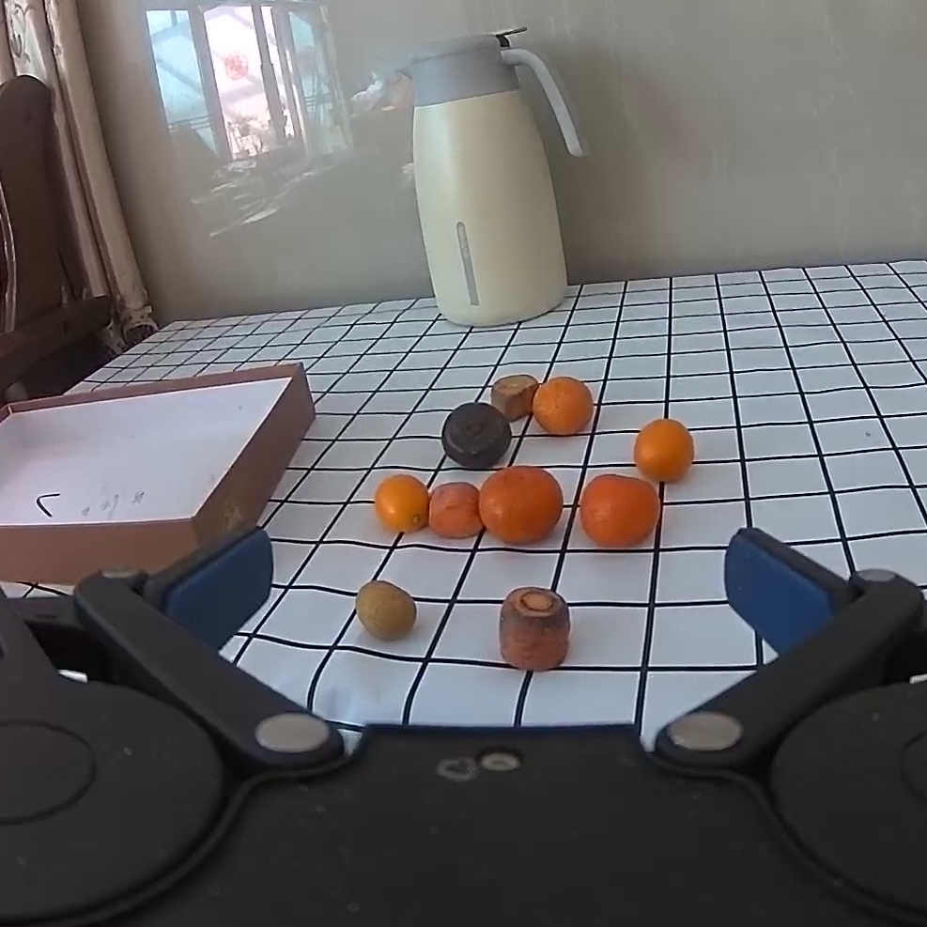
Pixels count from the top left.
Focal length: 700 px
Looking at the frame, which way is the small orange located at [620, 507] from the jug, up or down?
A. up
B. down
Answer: B
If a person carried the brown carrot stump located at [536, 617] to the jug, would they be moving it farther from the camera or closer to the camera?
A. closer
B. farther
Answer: B
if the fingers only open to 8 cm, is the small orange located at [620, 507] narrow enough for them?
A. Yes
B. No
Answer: A
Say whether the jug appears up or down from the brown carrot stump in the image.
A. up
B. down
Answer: A
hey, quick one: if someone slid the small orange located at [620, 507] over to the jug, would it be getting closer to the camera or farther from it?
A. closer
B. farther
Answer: B
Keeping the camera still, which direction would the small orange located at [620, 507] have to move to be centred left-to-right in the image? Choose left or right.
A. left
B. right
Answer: A
